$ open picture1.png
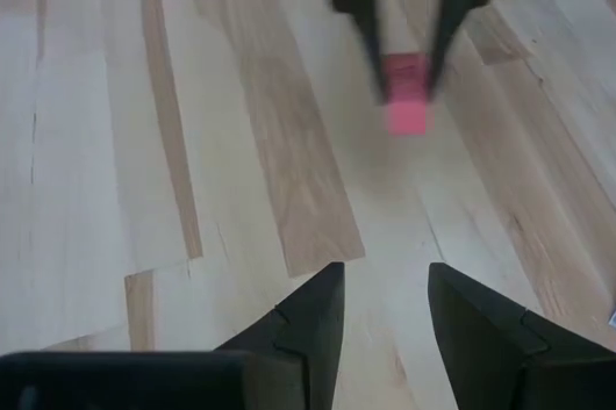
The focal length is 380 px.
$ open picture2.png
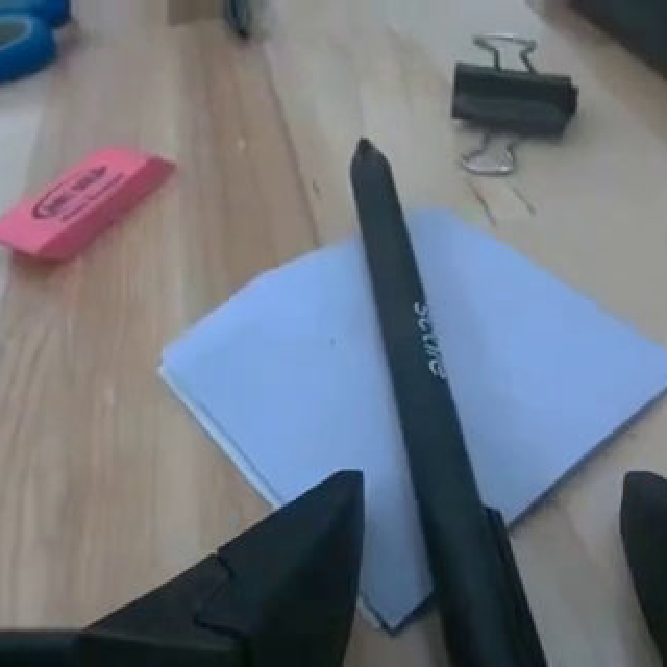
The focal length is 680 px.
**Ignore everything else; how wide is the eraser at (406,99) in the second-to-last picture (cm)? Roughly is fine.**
The eraser at (406,99) in the second-to-last picture: about 2cm.

